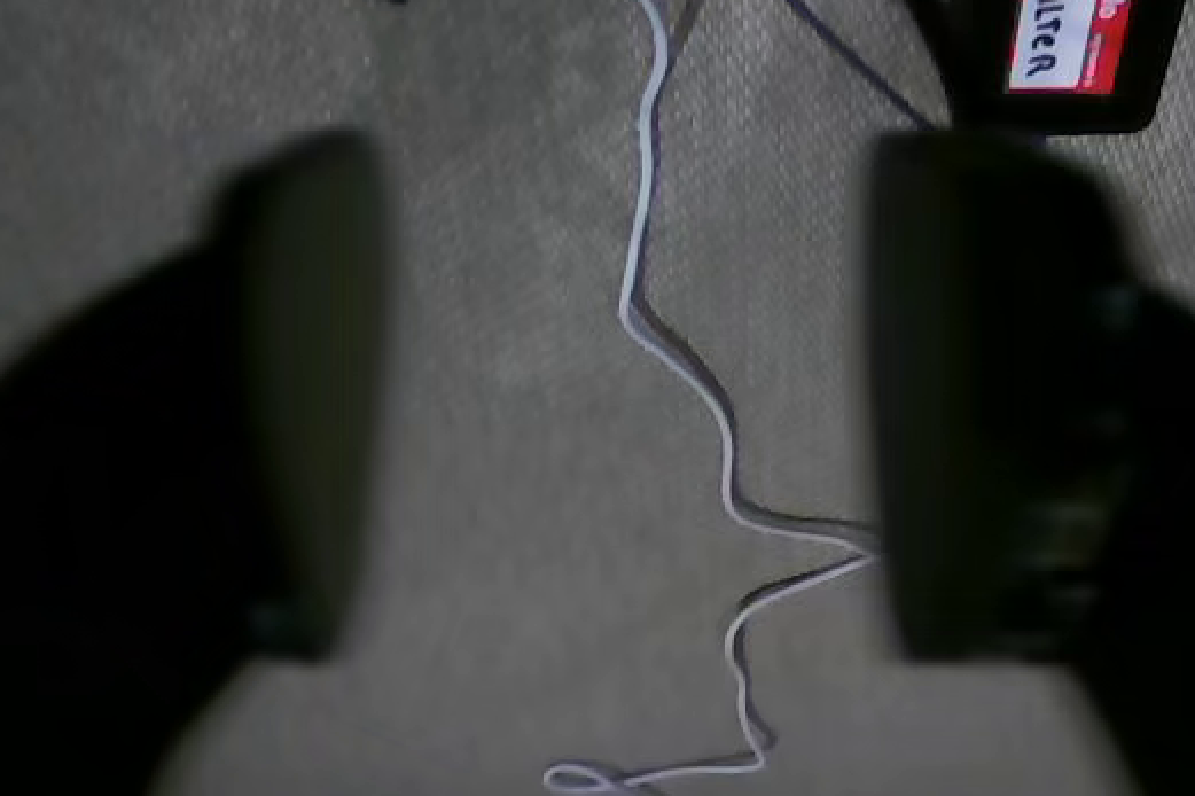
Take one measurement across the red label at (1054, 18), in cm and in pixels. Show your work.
Real size ≈ 5.3 cm
Edges: (1016, 12), (1126, 30)
Size in the image = sqrt((1126 - 1016)^2 + (30 - 12)^2) = 111 px
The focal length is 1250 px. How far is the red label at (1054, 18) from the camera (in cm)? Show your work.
Distance from the camera = focal length * real size / size in the image = 1250 * 5.3 / 111 = 59.7 cm
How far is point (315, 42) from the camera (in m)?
0.67
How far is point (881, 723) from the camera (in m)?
1.05
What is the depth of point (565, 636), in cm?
100.6
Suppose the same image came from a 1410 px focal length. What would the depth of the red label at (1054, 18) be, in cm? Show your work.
Distance from the camera = focal length * real size / size in the image = 1410 * 5.3 / 111 = 67.3 cm
